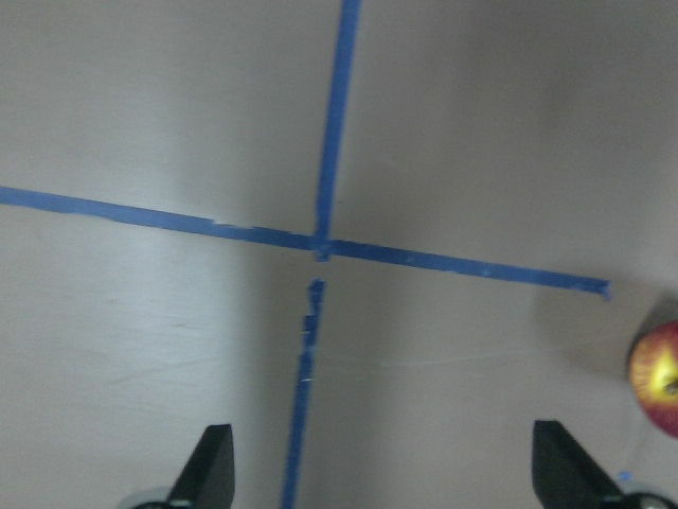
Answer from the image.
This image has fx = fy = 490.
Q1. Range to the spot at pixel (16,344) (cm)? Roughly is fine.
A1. 32

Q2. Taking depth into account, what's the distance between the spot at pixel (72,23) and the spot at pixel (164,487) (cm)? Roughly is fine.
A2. 31

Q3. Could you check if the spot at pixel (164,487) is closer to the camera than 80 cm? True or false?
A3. True.

